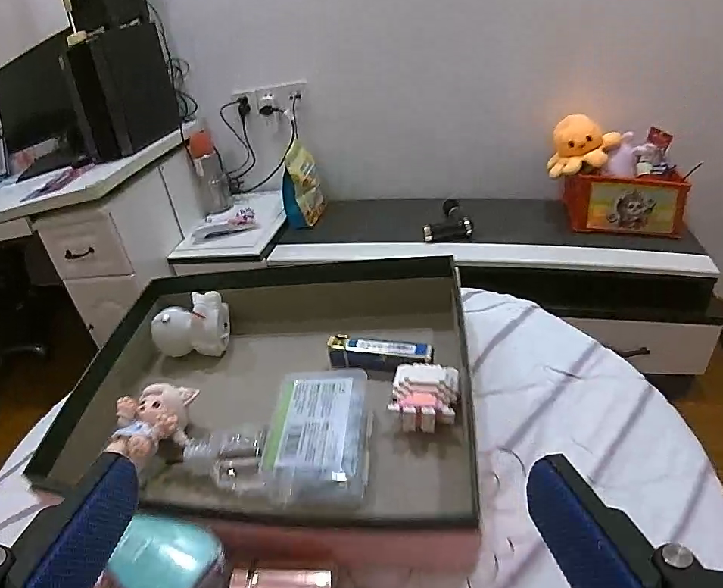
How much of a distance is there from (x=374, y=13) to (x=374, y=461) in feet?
3.92

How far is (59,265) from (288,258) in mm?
664

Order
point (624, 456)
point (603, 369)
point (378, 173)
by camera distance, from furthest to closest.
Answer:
point (378, 173) > point (603, 369) > point (624, 456)

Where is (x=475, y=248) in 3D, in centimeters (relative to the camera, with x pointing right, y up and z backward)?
(27.3, 10.9, -109.1)

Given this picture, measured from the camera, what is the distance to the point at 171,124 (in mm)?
1272

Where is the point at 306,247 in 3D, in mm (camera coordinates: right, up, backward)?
(-142, 122, -1213)

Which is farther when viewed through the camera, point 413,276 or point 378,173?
point 378,173

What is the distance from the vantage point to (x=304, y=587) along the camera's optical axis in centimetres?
18.3

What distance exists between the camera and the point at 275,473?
0.799 feet

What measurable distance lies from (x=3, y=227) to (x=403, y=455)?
1.38 meters

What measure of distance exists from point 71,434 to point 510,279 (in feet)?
3.17

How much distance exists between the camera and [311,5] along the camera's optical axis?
1.12 metres

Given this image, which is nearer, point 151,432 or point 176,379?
point 151,432

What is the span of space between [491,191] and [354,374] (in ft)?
3.76

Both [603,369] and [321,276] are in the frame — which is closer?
[603,369]

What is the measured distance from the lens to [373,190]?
140.5 cm

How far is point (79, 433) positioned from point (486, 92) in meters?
1.23

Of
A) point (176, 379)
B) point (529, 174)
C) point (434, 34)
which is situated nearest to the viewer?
point (176, 379)

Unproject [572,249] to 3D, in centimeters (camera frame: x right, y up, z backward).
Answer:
(51.1, 11.2, -104.7)

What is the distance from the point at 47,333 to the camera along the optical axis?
1.77m

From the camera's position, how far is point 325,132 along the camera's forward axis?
1333mm

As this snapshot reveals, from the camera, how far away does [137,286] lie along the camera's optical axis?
1.12 metres

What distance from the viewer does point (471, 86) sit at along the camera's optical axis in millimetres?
1169
